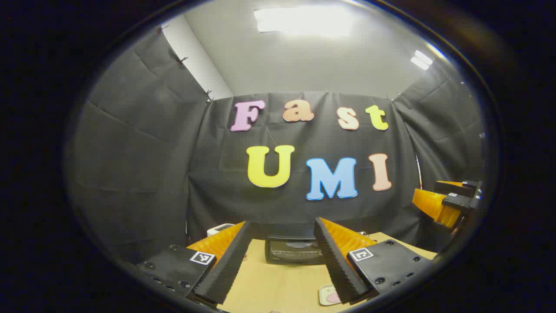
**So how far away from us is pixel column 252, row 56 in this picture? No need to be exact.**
Around 1.8 m.

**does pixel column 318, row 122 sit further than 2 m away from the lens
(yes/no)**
no

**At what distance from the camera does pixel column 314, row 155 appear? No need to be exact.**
Roughly 1.0 m.

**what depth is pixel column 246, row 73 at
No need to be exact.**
Roughly 2.2 m.

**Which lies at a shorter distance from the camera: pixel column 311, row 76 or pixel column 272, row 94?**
Looks like pixel column 272, row 94.

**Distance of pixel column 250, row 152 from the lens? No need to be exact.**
Maybe 1.0 m.

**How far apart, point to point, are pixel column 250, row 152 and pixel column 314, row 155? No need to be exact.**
Around 0.5 m.

